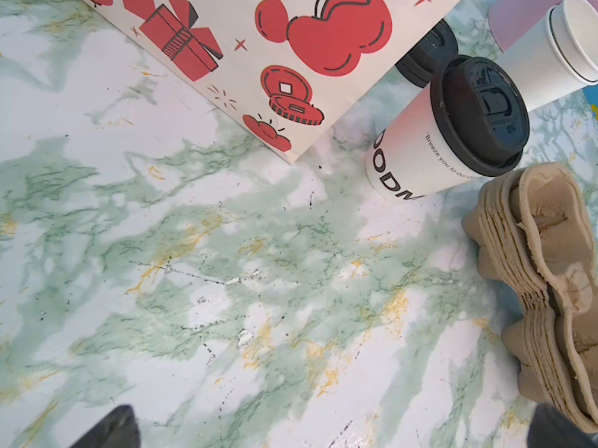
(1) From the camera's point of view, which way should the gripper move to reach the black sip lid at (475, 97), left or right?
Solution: Right
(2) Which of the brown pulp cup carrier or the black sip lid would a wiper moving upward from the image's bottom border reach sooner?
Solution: The brown pulp cup carrier
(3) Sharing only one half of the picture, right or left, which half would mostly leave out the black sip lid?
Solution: Left
